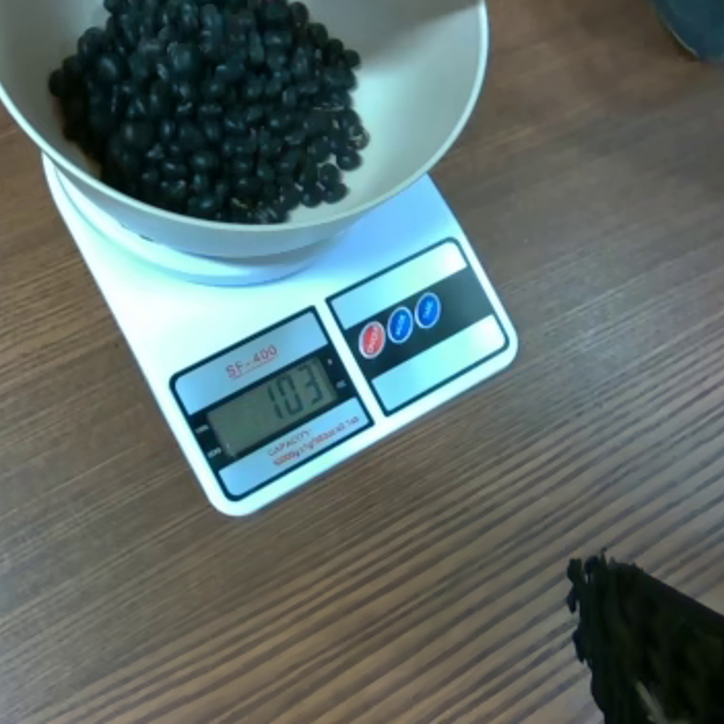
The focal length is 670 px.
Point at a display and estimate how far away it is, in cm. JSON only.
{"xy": [295, 392], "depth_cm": 27.3}
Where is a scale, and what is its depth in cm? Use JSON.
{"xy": [306, 345], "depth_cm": 27.7}
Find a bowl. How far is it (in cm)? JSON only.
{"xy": [411, 23], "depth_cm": 26.3}
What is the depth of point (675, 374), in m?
0.32
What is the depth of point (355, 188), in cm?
27.0
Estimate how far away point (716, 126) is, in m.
0.36
